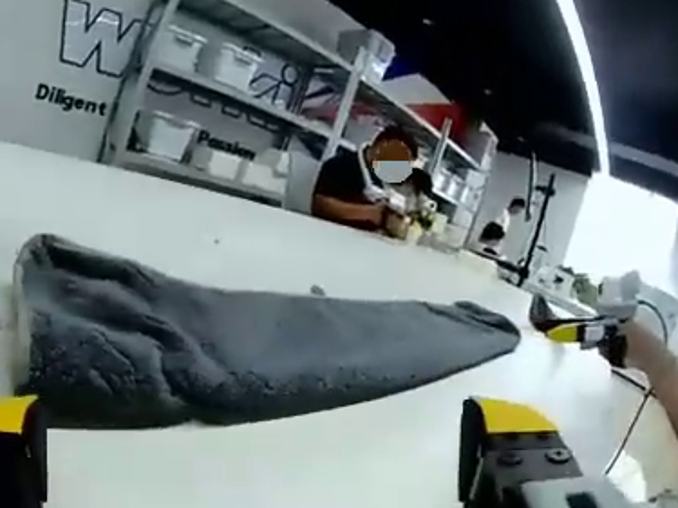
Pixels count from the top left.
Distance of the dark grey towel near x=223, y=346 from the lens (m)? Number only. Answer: 0.243
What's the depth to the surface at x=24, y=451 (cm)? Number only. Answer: 6.0
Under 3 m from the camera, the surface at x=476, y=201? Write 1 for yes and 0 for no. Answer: 0
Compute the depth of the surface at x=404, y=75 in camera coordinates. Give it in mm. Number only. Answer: 4200
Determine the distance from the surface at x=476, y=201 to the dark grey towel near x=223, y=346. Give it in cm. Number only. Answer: 561.5
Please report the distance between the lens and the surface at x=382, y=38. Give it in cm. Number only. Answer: 287.5
